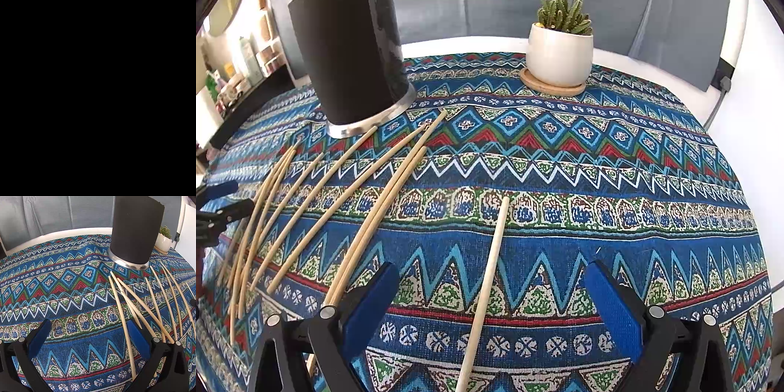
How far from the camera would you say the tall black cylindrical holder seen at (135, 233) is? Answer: 135 millimetres
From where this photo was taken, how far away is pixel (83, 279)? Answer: 159 millimetres
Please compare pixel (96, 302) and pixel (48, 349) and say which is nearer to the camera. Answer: pixel (48, 349)
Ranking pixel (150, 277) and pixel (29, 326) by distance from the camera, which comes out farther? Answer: pixel (150, 277)
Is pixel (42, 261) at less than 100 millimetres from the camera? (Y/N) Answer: N
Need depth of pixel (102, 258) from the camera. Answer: 200 millimetres
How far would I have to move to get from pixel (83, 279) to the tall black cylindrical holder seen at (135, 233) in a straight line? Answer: 131 millimetres
